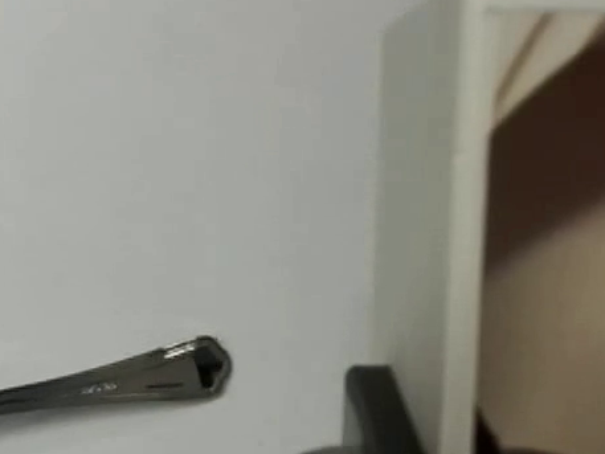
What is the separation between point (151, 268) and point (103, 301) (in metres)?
0.018

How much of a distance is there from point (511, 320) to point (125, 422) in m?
0.151

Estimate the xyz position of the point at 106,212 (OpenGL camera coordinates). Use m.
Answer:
(-0.060, 0.004, -0.294)

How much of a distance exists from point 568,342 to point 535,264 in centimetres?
1.8

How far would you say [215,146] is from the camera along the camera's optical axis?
0.299 metres

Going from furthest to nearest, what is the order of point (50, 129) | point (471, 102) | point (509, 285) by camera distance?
point (50, 129) > point (509, 285) > point (471, 102)

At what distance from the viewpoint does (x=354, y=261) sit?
1.023ft

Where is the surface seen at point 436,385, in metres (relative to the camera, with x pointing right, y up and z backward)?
(0.018, -0.022, -0.134)

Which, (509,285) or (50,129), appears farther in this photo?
(50,129)

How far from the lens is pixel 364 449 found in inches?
5.47

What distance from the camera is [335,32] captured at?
304 millimetres

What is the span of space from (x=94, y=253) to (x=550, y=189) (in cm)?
15.1

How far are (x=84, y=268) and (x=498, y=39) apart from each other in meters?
0.192

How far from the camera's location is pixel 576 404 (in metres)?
0.199

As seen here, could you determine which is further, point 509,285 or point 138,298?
point 138,298

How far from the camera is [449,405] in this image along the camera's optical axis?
13.1 centimetres

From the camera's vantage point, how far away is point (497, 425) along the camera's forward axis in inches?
7.74

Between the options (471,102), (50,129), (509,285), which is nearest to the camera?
(471,102)

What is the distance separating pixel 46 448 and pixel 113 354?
37mm

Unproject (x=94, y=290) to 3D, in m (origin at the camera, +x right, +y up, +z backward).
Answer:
(-0.064, -0.020, -0.295)

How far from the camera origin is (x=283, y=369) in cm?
31.0

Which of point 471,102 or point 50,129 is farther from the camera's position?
point 50,129

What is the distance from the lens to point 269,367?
309 millimetres
